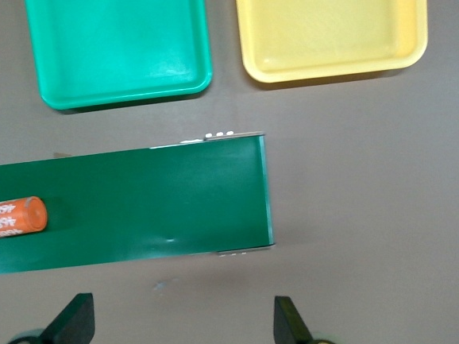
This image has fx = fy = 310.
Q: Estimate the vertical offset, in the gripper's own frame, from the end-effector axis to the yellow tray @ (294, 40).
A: Move the gripper 10.0 in up.
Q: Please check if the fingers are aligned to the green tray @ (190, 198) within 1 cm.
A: Nope
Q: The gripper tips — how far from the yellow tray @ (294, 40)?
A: I estimate 17.2 in.
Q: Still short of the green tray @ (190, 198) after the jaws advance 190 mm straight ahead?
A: Yep
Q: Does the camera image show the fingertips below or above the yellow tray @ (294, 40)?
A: The fingertips appear below the yellow tray @ (294, 40) in the camera image.
